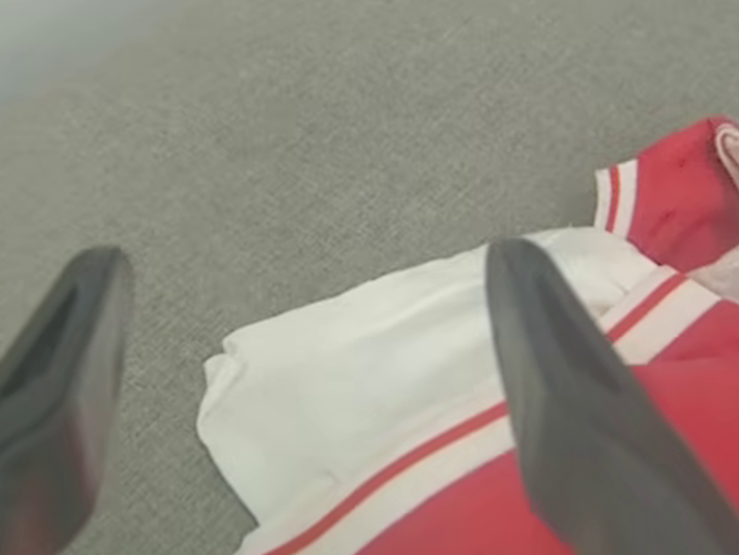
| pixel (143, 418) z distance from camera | 271 mm |
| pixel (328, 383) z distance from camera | 280 mm |
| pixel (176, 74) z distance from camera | 376 mm |
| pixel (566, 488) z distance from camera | 85 mm |
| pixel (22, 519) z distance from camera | 74 mm |
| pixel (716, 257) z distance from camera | 312 mm |
